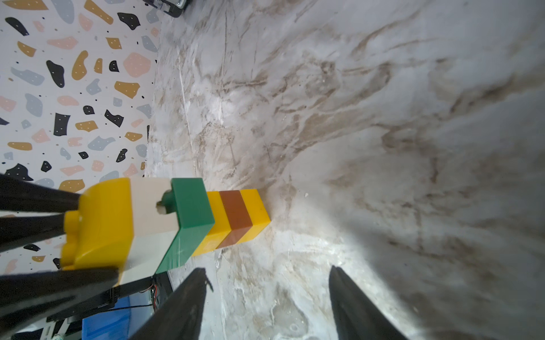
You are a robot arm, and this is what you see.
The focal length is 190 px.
Q: is the green brick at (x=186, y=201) more right than the gripper fingers
A: Nope.
Q: Please estimate how far the green brick lies ahead of the gripper tips along its pointing axis.
A: 1.1 inches.
Q: To point directly at the green brick, which way does the arm need to shift in the wrist camera view, upward or downward?
A: Up.
